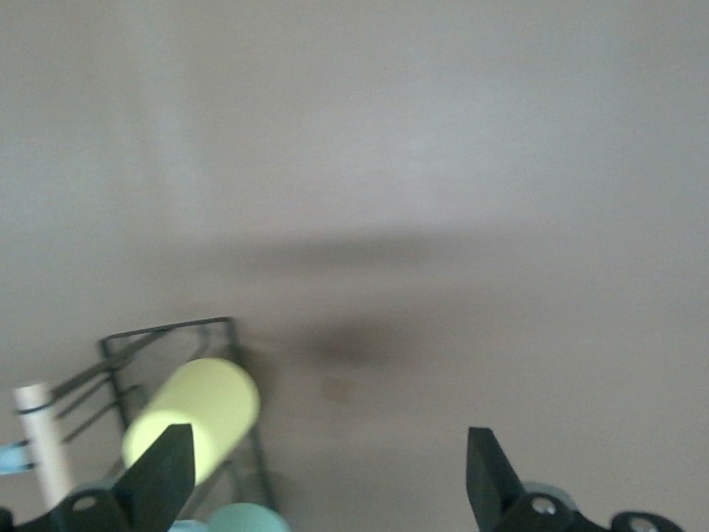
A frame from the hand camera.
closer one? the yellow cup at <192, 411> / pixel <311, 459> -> The yellow cup at <192, 411>.
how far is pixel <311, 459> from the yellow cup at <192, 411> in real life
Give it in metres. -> 0.182 metres.
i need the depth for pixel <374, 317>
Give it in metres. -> 0.436 metres.
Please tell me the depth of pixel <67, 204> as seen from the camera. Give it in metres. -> 0.442 metres.
